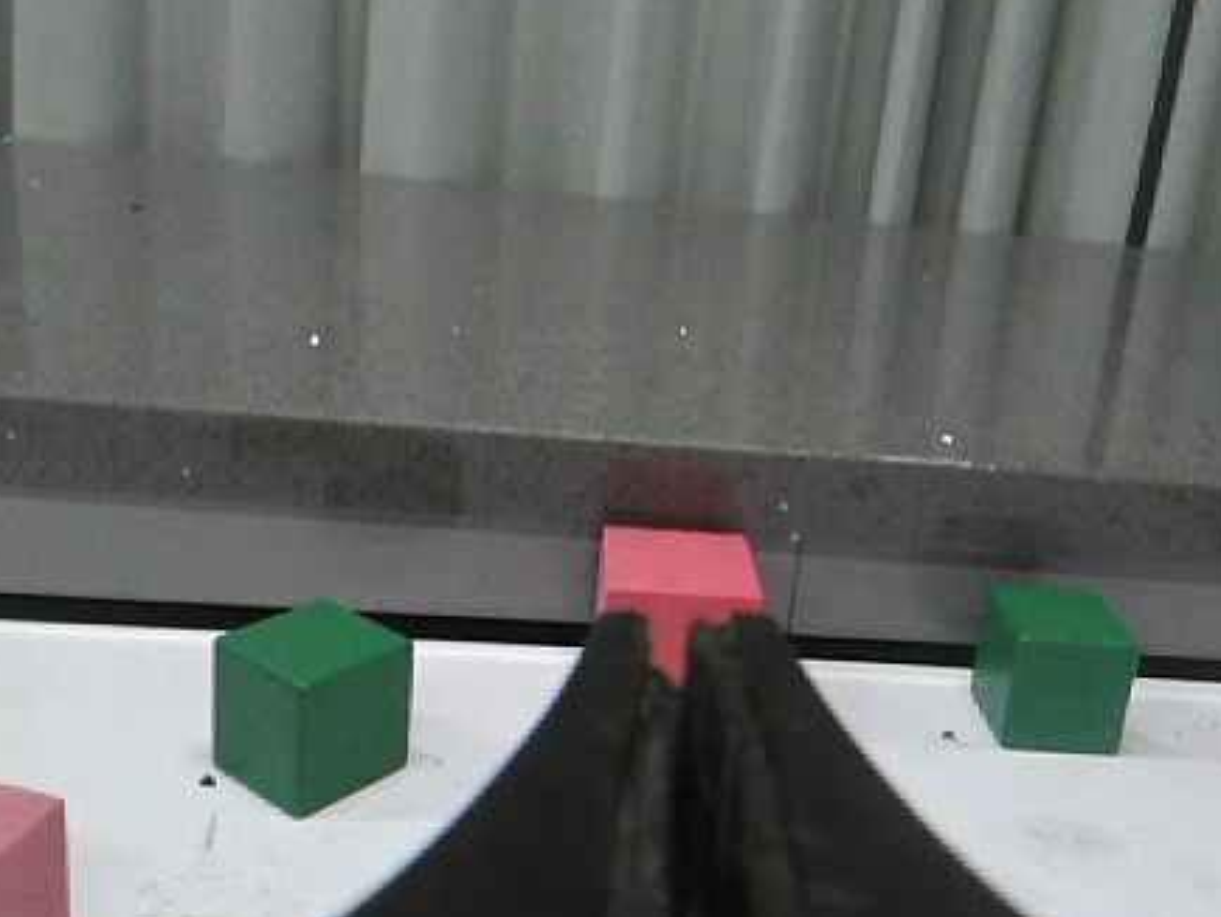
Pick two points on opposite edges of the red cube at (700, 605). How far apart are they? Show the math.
True size ≈ 6.2 cm
Endpoints: (594, 596), (760, 611)
Size in the image = √((760 - 594)² + (611 - 596)²) = 167 px
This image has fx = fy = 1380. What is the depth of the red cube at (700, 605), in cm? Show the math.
Distance = focal length × true size / size in the image = 1380 × 6.2 / 167 = 51.2 cm
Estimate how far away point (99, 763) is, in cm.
47.6
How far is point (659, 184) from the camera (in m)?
1.19
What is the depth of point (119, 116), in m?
1.14
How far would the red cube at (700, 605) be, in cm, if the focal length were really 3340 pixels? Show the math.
Distance = focal length × true size / size in the image = 3340 × 6.2 / 167 = 124.0 cm
